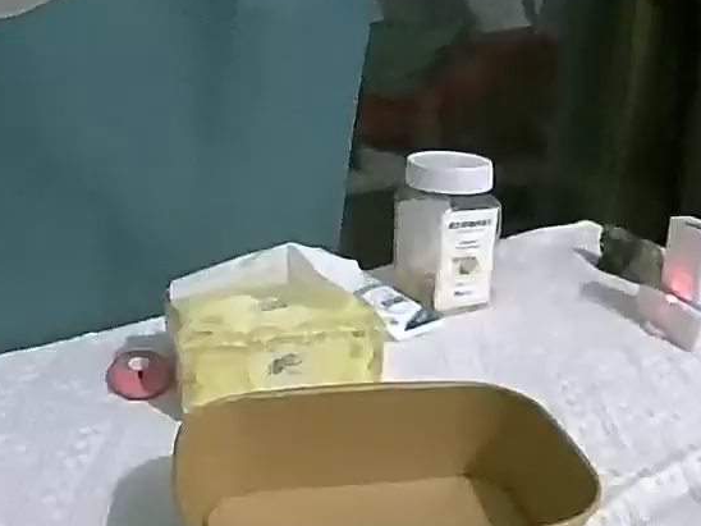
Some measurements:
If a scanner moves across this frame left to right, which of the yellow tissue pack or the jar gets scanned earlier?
The yellow tissue pack
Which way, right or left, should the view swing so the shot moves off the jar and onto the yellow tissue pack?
Left
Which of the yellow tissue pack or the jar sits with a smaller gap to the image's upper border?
The jar
